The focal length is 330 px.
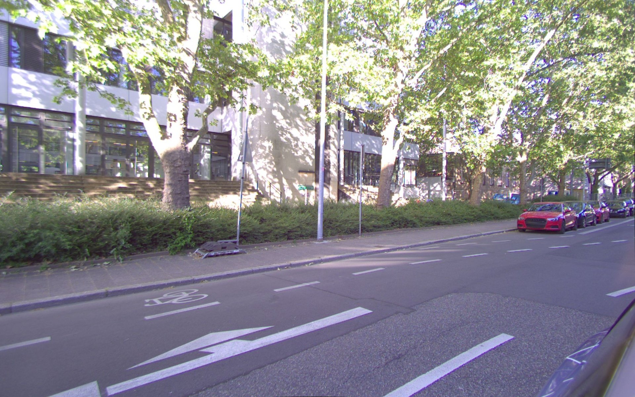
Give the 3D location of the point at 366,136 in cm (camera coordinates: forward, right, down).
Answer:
(3153, 509, -539)

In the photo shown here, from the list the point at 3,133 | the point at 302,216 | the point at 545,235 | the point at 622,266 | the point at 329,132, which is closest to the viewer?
the point at 622,266

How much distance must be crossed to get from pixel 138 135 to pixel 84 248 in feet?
76.1

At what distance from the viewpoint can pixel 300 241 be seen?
33.5 feet

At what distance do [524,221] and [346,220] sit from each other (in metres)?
9.34

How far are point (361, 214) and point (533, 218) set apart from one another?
8964 millimetres

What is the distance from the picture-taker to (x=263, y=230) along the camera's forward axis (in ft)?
31.2

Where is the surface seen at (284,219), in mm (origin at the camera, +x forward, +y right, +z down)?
(10706, -948, 762)

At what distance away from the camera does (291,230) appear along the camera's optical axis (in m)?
10.3

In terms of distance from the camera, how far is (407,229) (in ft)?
45.3

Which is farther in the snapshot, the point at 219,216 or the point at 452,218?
the point at 452,218

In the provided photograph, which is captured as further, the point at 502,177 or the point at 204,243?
the point at 502,177

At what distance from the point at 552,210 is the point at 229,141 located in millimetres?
18922

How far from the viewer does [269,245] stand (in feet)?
30.9

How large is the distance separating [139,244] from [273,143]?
41.0ft

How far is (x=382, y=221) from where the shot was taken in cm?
1304

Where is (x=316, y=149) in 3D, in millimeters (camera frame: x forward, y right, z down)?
(21206, 197, -2818)

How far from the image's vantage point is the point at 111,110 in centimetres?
1800

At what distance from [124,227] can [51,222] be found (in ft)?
4.47

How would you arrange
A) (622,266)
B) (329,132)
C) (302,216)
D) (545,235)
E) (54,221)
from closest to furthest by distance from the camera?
(54,221) < (622,266) < (302,216) < (545,235) < (329,132)

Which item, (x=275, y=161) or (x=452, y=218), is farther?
(x=275, y=161)

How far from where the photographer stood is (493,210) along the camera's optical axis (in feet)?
64.1

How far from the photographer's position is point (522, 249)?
956 centimetres
